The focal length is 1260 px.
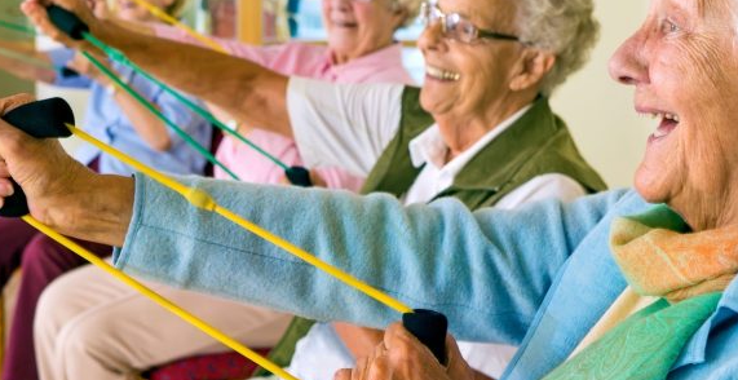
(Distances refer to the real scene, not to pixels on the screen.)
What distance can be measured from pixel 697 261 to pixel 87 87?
9.88ft

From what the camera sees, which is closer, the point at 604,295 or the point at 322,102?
the point at 604,295

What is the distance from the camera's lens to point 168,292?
8.02 feet

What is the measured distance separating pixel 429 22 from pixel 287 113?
1.40 ft

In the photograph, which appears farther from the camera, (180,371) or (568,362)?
(180,371)

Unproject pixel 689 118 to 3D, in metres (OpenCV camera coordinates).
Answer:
(0.30, -0.07, 1.19)

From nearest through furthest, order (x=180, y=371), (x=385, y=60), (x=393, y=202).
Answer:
(x=393, y=202)
(x=180, y=371)
(x=385, y=60)

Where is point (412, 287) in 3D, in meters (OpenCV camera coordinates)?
(0.05, 0.11, 1.48)

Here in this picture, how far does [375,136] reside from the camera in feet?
8.00

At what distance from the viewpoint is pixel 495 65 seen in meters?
2.07

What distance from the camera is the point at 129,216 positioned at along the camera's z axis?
1371 mm

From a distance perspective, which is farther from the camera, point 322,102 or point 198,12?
point 198,12

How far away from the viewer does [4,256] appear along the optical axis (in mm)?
3174

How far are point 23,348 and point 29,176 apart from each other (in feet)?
5.62

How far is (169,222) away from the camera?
138 centimetres

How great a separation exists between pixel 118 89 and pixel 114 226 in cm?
176

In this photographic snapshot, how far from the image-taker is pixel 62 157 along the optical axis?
1.31 metres

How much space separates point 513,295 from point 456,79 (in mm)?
655

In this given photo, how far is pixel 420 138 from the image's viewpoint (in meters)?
2.13

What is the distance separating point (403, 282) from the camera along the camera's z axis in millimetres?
1477

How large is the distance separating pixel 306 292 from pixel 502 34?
30.7 inches

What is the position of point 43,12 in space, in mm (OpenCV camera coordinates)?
(-588, -321, 2268)

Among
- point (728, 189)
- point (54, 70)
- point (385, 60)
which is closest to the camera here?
point (728, 189)
